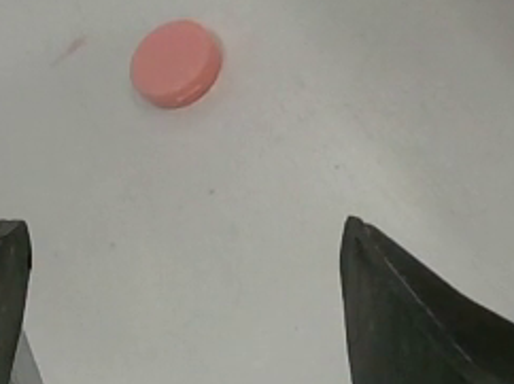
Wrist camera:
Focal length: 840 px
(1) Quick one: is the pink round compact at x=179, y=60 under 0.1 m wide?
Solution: Yes
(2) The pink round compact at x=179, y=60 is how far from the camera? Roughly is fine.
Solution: 50 cm
